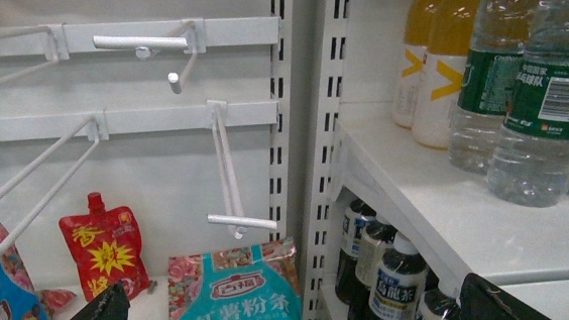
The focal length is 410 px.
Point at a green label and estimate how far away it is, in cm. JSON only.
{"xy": [489, 76], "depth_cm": 36.1}
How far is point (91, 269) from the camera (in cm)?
55.8
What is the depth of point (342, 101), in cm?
55.3
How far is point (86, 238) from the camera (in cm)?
53.5
